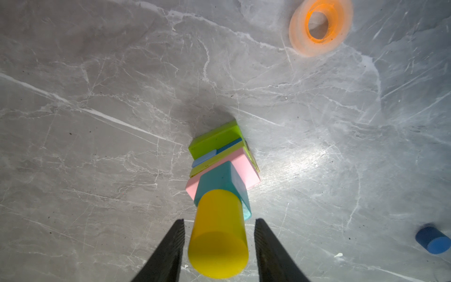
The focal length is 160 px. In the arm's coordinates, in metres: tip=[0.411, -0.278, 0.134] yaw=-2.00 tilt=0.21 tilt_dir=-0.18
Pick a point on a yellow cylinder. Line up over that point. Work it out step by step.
Yellow cylinder: pixel (218, 253)
Going straight down, the gripper lands at: (218, 229)
Offset right in the picture: about 0.001 m
Offset up in the picture: about 0.004 m
Picture right, in the arm's axes = (cos(yaw), sin(yaw)) = (cos(-2.00), sin(-2.00)) = (-0.416, -0.909)
Picture up, in the arm's axes = (-sin(yaw), cos(yaw)) = (0.909, -0.416)
Move = offset right * picture right + offset up * picture up = 0.001 * (-0.416, -0.909) + 0.004 * (0.909, -0.416) = (0.003, -0.003) m
Goal = tip + move = (0.411, -0.278) + (0.003, -0.003) = (0.414, -0.281) m
Distance to move = sqrt(0.003^2 + (-0.003)^2) = 0.004 m
Lined up before moving (within 0.02 m)? 0.004 < 0.02, so yes
